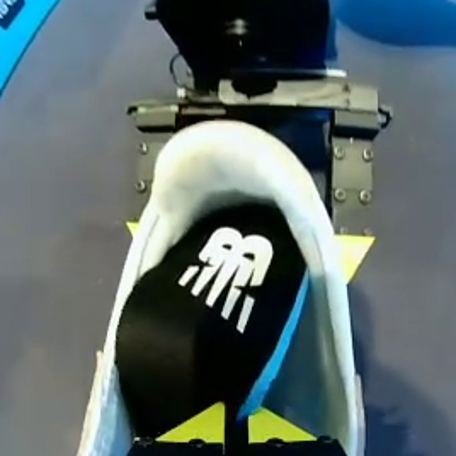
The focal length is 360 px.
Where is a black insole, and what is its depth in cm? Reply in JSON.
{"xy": [205, 317], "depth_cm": 10.8}
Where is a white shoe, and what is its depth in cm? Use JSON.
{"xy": [220, 164], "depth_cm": 10.2}
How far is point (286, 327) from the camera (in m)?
0.113
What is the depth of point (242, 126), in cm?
10.0
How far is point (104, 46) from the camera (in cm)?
29.4
